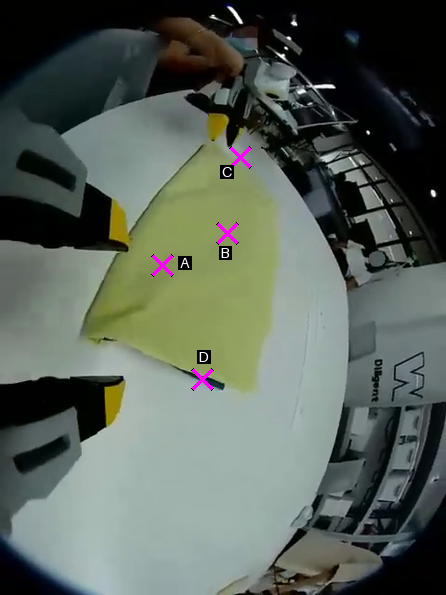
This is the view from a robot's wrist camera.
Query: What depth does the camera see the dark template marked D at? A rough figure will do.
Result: Approx. 8 inches.
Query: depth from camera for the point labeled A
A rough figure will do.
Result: Approx. 7 inches.
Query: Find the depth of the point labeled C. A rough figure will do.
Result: Approx. 14 inches.
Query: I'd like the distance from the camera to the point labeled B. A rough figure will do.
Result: Approx. 10 inches.
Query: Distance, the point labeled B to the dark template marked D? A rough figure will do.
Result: Approx. 8 inches.
